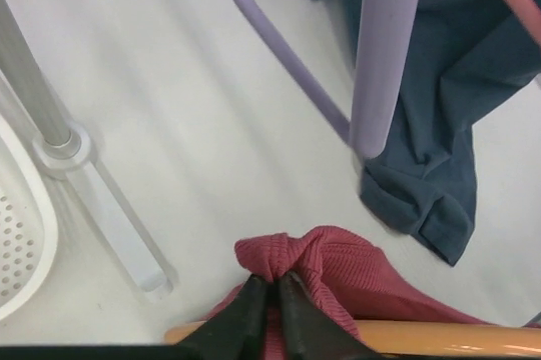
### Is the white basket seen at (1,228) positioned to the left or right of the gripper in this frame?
left

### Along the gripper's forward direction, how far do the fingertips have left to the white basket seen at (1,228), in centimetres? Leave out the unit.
17

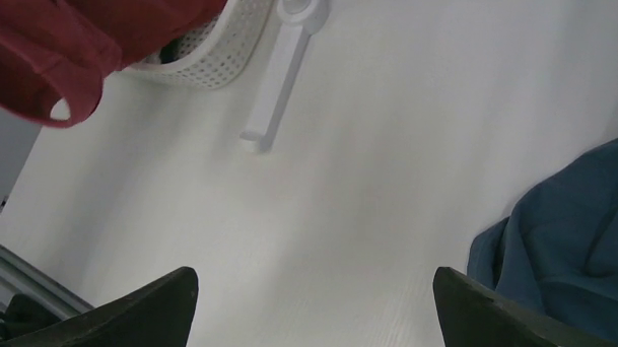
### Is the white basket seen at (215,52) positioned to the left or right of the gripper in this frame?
left

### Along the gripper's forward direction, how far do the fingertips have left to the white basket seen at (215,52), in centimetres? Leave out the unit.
34

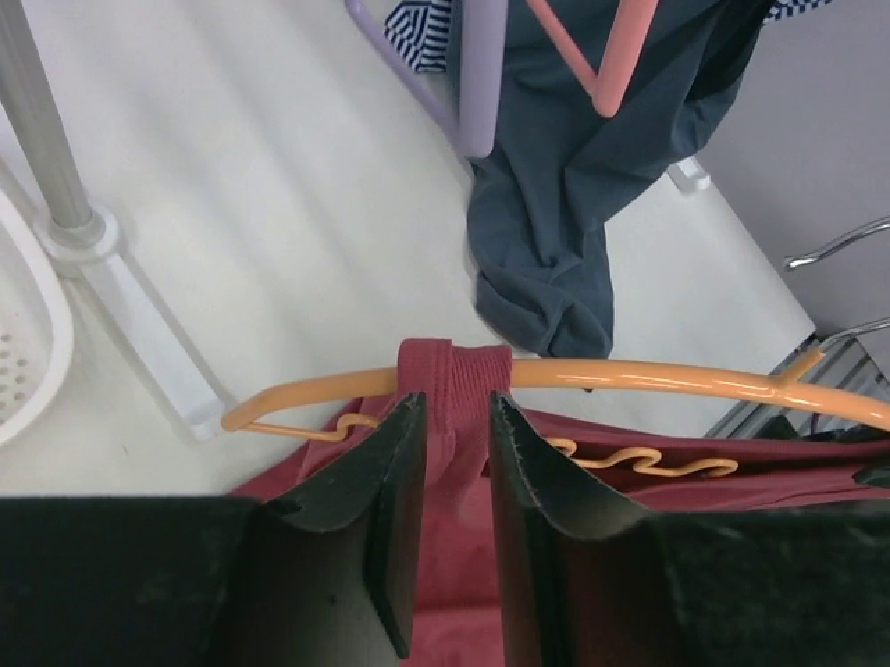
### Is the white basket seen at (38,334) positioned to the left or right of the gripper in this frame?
left

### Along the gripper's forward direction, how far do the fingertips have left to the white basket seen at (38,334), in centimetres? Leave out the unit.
17

